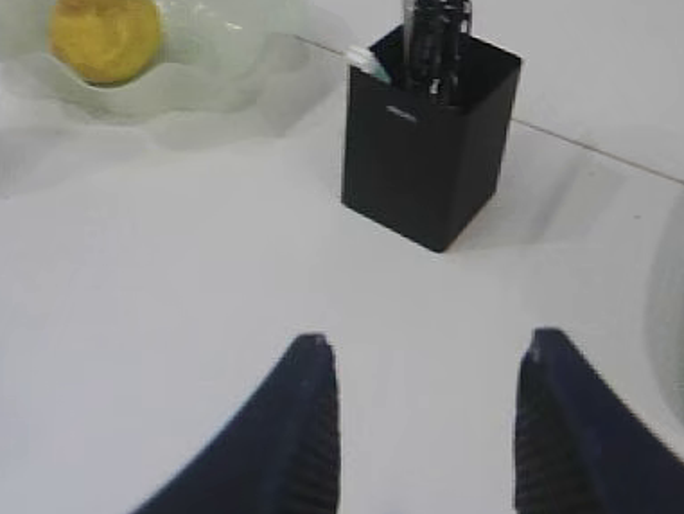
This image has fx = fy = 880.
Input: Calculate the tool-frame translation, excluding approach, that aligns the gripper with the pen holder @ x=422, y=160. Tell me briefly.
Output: It's 0.6 cm right and 11.9 cm down.
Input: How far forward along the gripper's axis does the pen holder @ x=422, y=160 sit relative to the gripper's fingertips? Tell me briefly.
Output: Around 33.9 cm forward.
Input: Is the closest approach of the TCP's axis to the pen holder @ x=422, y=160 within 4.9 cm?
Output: no
